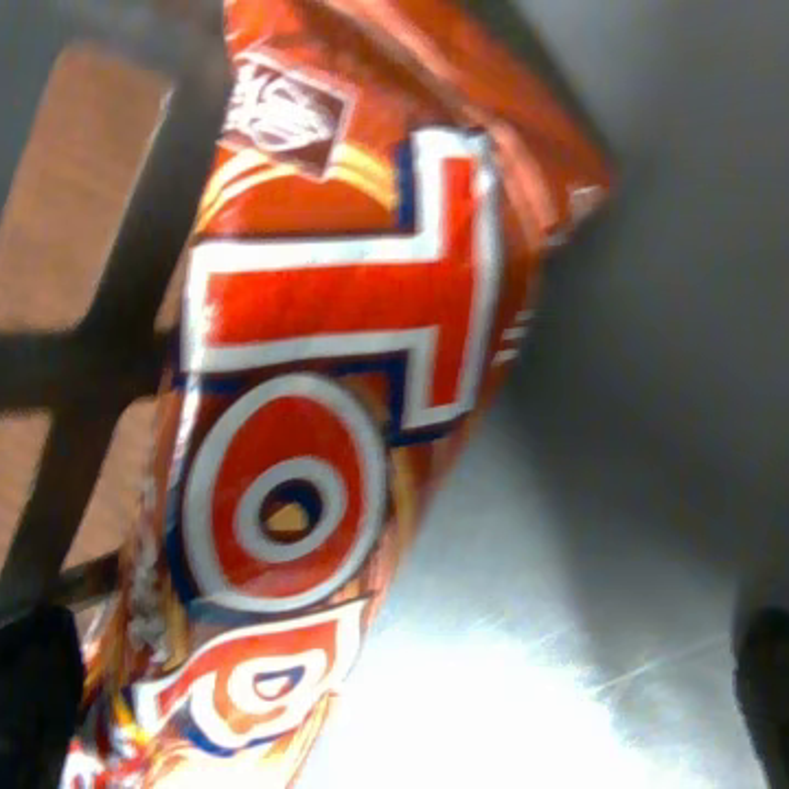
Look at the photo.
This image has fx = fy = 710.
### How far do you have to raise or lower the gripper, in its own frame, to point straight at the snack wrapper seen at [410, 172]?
60 mm up

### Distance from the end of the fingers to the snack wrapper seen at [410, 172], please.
Approx. 61 mm

